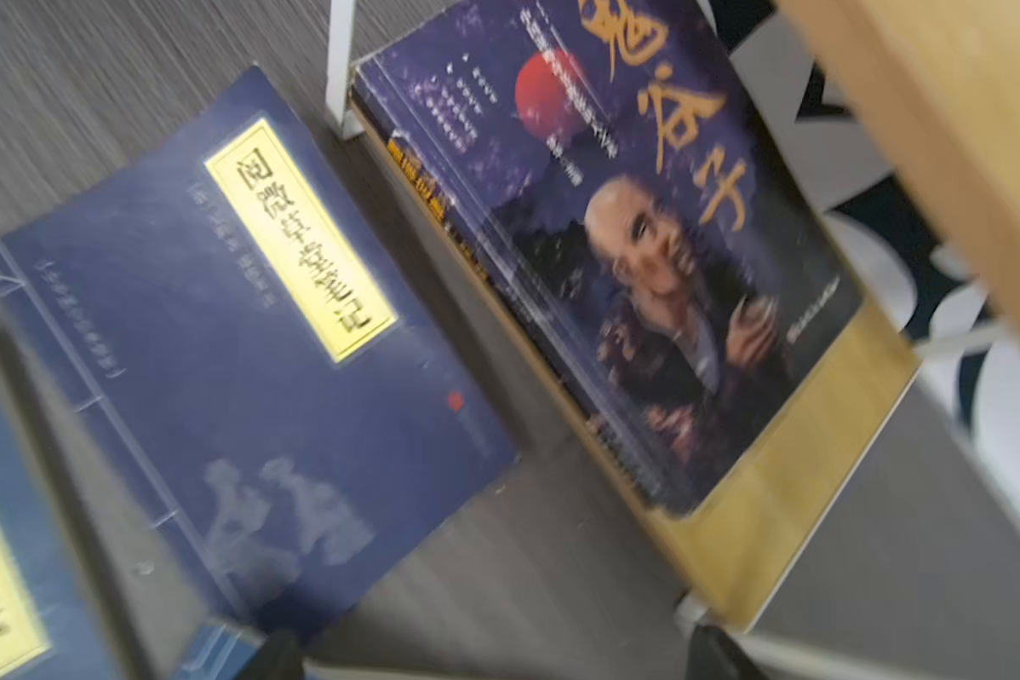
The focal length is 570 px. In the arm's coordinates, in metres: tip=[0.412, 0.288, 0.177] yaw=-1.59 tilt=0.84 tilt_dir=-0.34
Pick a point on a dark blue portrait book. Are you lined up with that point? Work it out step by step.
Dark blue portrait book: at (648, 233)
Going straight down, the gripper lands at: (368, 579)
Offset right in the picture ≈ 0.099 m
Offset up in the picture ≈ 0.128 m
Picture right, in the arm's axes = (cos(yaw), sin(yaw)) = (cos(-1.59), sin(-1.59)) = (-0.019, -1.000)
Picture up, in the arm's axes = (-sin(yaw), cos(yaw)) = (1.000, -0.019)
Move = offset right * picture right + offset up * picture up = 0.099 * (-0.019, -1.000) + 0.128 * (1.000, -0.019) = (0.126, -0.101) m
Target = tip + move = (0.412, 0.288) + (0.126, -0.101) = (0.538, 0.187) m
Distance to move = sqrt(0.126^2 + (-0.101)^2) = 0.161 m
Lined up (within 0.02 m)? 0.161 >= 0.02, so no
